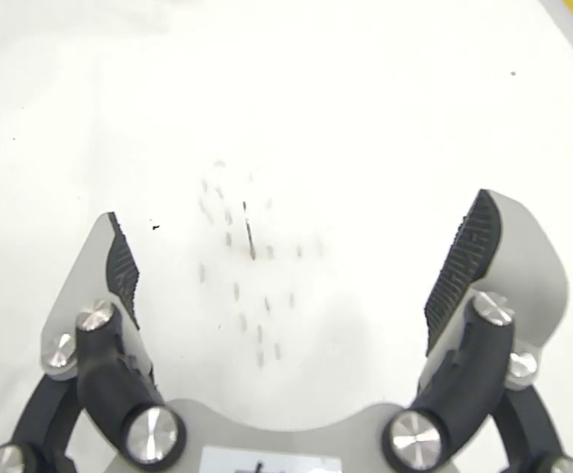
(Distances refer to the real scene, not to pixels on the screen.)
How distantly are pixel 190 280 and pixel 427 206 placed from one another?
15.5 cm

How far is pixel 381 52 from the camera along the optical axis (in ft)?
0.903

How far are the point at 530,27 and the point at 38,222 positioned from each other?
1.452 feet

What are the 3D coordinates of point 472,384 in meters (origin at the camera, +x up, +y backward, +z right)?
(-0.027, -0.068, 0.034)

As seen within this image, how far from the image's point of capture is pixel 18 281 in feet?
0.591

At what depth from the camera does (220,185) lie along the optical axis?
214 mm

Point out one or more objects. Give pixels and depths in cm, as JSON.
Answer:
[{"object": "key", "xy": [246, 230], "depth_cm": 20.7}]

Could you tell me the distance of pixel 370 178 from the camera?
0.233 metres

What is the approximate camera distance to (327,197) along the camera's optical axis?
0.733 feet

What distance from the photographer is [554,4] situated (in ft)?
5.427

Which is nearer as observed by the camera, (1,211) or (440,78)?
(1,211)

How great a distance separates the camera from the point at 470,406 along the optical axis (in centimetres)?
6.7

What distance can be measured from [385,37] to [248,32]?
0.114 metres

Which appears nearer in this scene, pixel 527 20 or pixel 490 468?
pixel 490 468

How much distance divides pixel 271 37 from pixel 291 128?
87 mm

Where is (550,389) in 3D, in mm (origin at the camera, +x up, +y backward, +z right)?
(-86, -210, 149)

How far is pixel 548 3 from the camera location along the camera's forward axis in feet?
5.414

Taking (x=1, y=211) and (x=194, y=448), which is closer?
(x=194, y=448)
